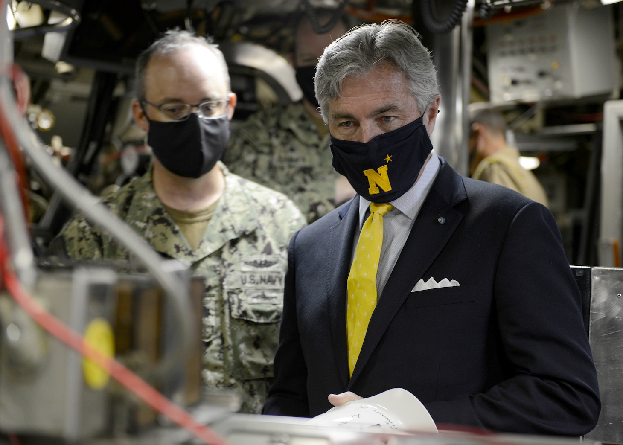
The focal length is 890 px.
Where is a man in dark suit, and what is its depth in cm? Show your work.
Pixel: (429, 264)
Endpoints: (326, 49), (500, 429)
Apparent size = sqrt((500 - 326)^2 + (429 - 49)^2) = 418 px
Actual size ≈ 54.9 cm
Depth = focal length * actual size / apparent size = 890 * 54.9 / 418 = 116.9 cm
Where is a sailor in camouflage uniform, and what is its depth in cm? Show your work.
Pixel: (204, 214)
Endpoints: (154, 43), (257, 411)
Apparent size = sqrt((257 - 154)^2 + (411 - 43)^2) = 382 px
Actual size ≈ 65.6 cm
Depth = focal length * actual size / apparent size = 890 * 65.6 / 382 = 152.8 cm
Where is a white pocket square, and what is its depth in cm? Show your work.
Pixel: (434, 284)
Endpoints: (411, 289), (458, 282)
Apparent size = sqrt((458 - 411)^2 + (289 - 282)^2) = 48 px
Actual size ≈ 6.1 cm
Depth = focal length * actual size / apparent size = 890 * 6.1 / 48 = 113.1 cm
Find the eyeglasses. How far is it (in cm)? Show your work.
Pixel: (187, 108)
Endpoints: (141, 101), (226, 108)
Apparent size = sqrt((226 - 141)^2 + (108 - 101)^2) = 85 px
Actual size ≈ 14.5 cm
Depth = focal length * actual size / apparent size = 890 * 14.5 / 85 = 151.8 cm
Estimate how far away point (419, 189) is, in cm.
122.2
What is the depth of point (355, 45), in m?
1.221
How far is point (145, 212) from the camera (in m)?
1.545
